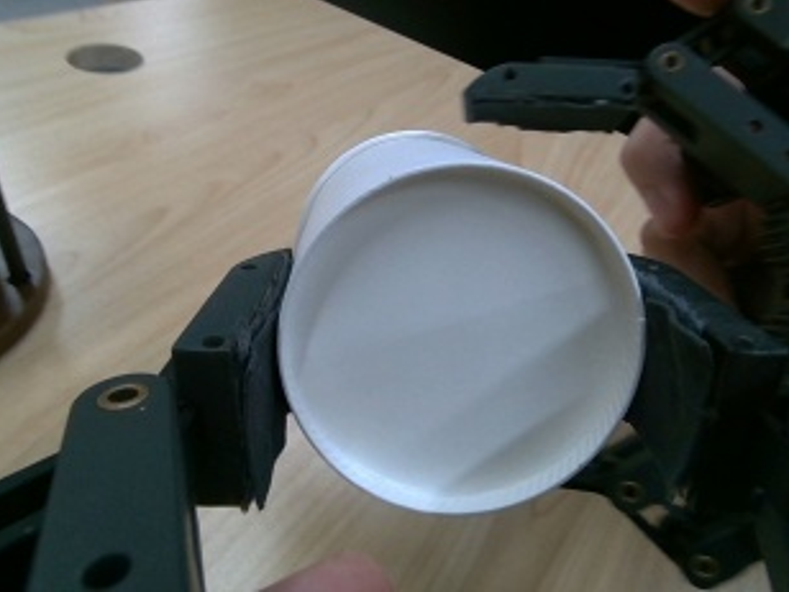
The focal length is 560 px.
1. What gripper opening do I need for the white paper cup at pixel (462, 321)? Measure in meters. Digits only.
0.058
